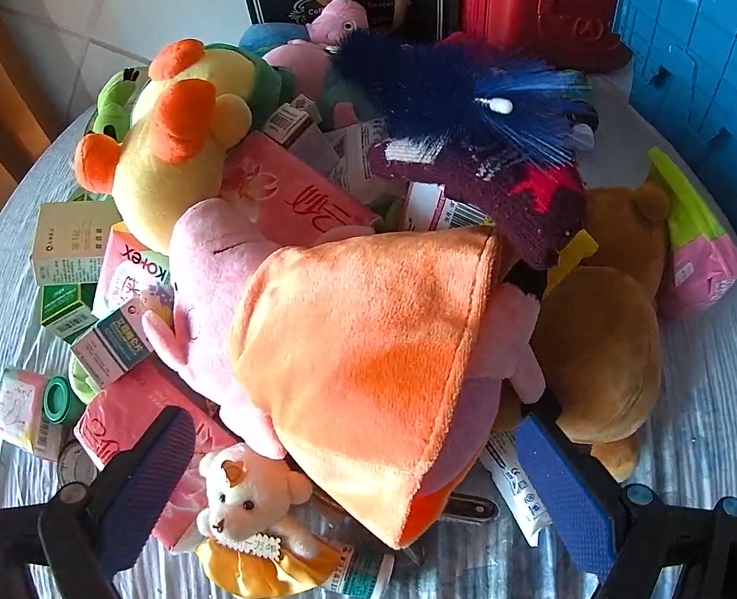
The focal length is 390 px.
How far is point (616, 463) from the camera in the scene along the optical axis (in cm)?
19.1

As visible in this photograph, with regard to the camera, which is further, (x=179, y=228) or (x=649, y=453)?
(x=649, y=453)

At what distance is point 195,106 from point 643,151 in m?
0.50

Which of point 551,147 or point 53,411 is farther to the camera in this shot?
point 53,411

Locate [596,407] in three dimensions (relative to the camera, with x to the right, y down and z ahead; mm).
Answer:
(118, 55, 173)

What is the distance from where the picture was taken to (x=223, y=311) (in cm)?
16.9

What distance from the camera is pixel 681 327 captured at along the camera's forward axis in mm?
282

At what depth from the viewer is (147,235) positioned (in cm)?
20.8

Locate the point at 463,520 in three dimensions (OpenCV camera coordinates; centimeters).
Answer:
(5.2, 11.7, 18.2)

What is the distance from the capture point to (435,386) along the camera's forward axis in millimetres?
120

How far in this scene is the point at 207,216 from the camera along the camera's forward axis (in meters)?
0.19

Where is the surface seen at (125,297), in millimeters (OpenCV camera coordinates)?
(-182, -2, 255)

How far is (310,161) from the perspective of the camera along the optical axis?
0.26 m

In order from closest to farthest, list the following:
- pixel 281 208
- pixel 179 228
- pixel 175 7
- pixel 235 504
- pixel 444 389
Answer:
pixel 444 389, pixel 235 504, pixel 179 228, pixel 281 208, pixel 175 7

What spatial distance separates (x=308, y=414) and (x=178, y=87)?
0.18 m

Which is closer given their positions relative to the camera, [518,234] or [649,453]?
[518,234]

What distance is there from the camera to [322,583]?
0.624 ft

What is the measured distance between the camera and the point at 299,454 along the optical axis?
146 mm

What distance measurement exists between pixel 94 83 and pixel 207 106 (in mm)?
749

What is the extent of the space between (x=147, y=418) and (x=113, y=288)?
0.346 ft

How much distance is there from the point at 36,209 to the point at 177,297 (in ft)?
1.62

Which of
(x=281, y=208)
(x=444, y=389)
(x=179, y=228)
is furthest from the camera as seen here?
(x=281, y=208)

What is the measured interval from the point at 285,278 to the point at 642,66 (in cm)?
50.3
